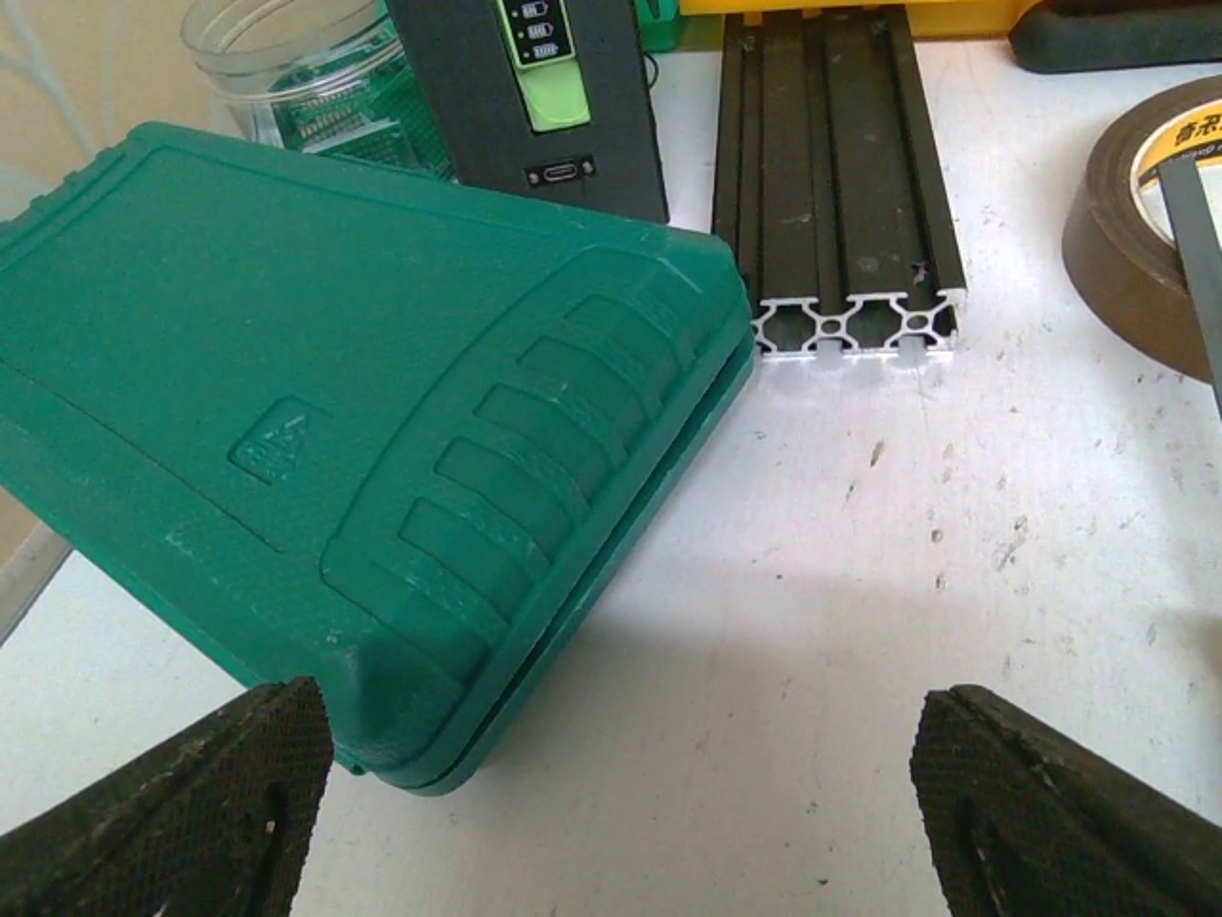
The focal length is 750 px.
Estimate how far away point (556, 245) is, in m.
0.16
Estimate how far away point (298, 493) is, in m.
0.13
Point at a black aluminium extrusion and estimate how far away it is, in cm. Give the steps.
Pixel: (829, 191)
Endpoints: (714, 187), (939, 176)
Size in pixels = sqrt((939 - 714)**2 + (187 - 176)**2) = 225 px
Actual size ~ 5.8 cm
Depth = focal length * actual size / size in pixels = 750 * 5.8 / 225 = 19.3 cm
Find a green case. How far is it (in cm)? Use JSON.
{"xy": [363, 415], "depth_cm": 14.1}
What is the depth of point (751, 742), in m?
0.14
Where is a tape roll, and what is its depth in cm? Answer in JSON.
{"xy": [1121, 266], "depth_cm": 16.6}
